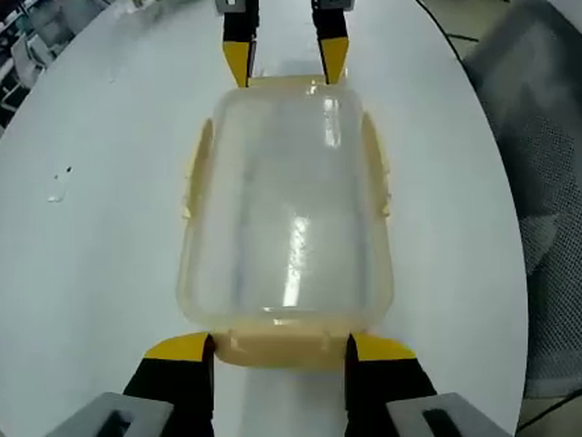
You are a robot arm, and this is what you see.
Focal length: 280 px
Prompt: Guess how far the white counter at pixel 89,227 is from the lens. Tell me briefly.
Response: That's 284 mm.

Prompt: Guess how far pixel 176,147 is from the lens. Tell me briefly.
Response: That's 310 mm.

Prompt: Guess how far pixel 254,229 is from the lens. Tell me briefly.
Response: That's 189 mm.

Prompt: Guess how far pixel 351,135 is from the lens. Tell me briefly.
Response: That's 203 mm.

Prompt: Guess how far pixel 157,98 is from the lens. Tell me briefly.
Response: That's 360 mm.

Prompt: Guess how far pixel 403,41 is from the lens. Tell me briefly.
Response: That's 343 mm.

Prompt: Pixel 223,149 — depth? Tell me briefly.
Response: Approximately 207 mm.

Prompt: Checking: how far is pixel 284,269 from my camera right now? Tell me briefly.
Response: 179 mm, roughly.

